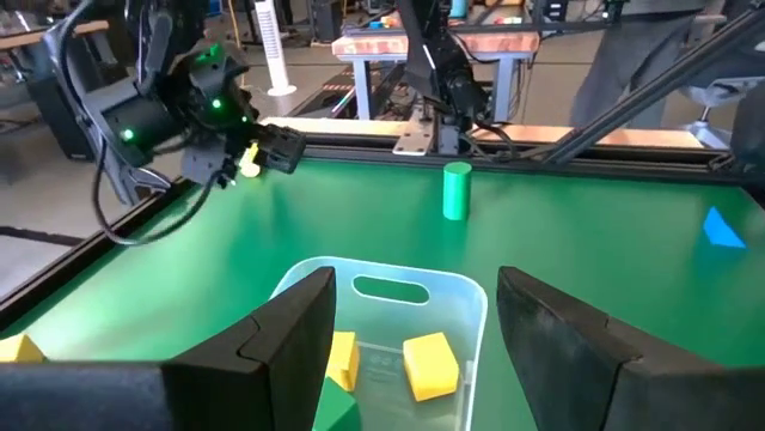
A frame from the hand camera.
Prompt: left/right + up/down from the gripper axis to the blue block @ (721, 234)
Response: It's 32 centimetres to the right and 9 centimetres down.

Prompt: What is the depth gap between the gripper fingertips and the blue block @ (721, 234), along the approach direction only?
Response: Looks like 26 centimetres.

